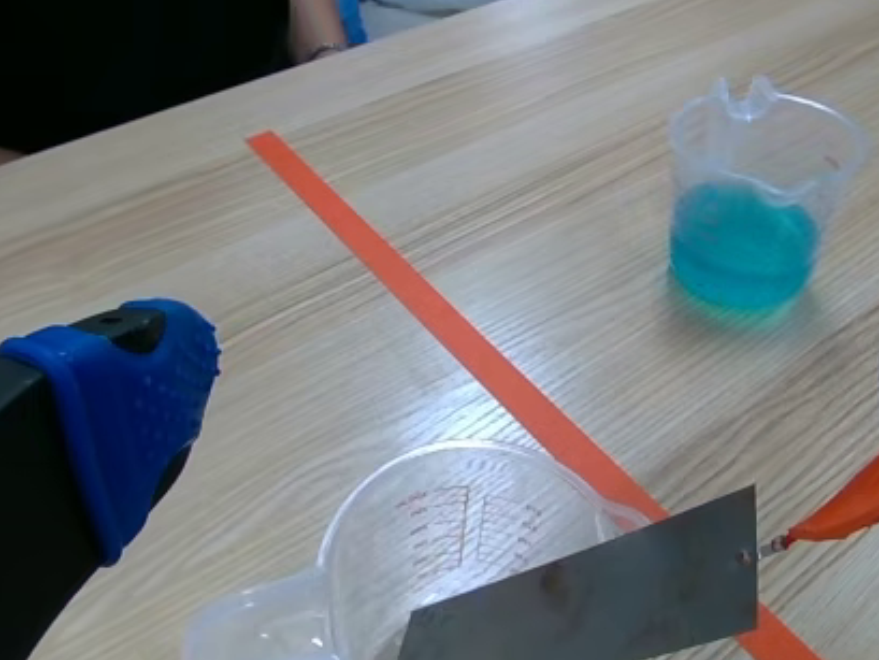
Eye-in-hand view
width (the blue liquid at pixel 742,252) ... 7.1 centimetres
